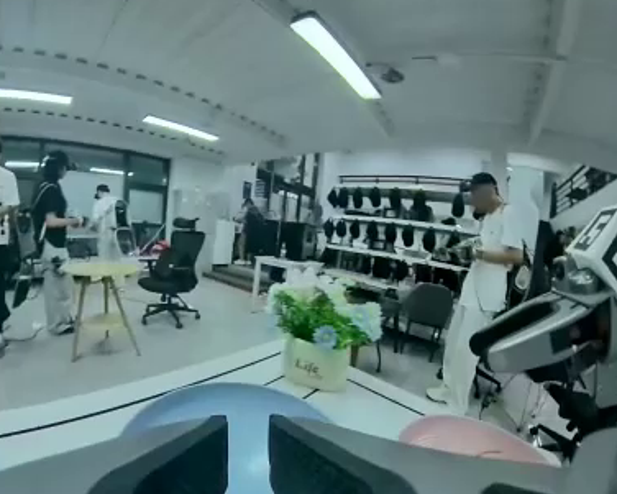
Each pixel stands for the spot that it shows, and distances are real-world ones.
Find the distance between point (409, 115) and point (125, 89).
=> 353.4 cm
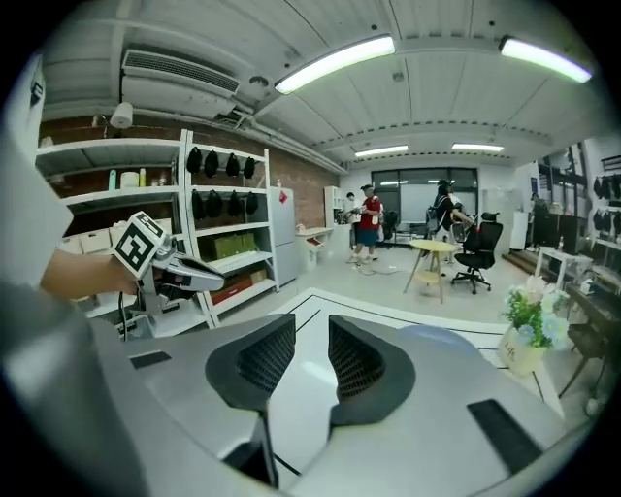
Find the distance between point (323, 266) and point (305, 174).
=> 233.6 cm
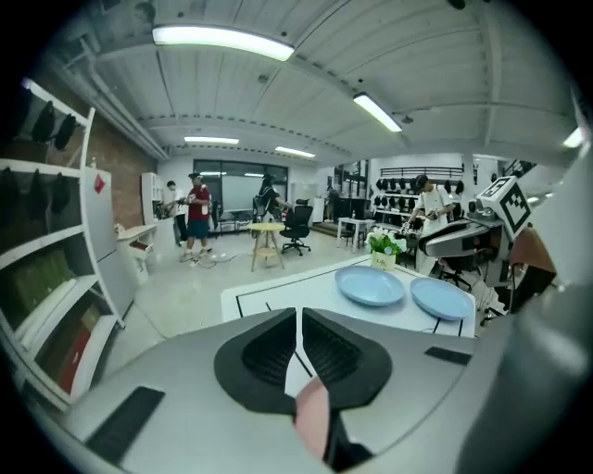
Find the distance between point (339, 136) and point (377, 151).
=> 131.2 cm
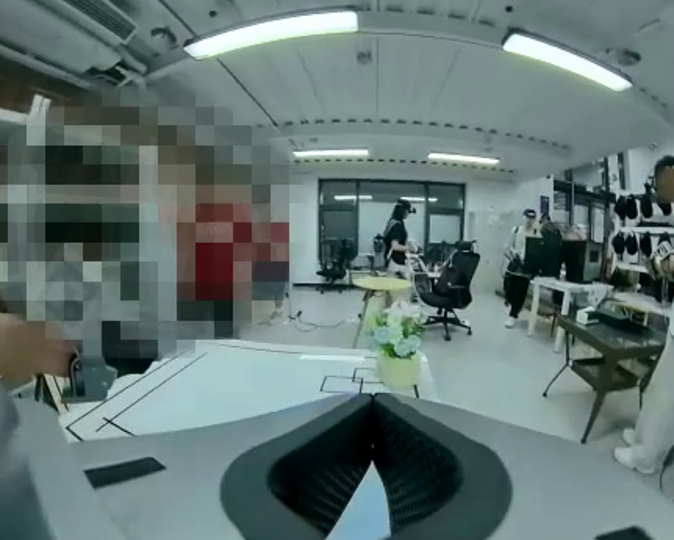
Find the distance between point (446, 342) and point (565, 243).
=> 178.6 cm
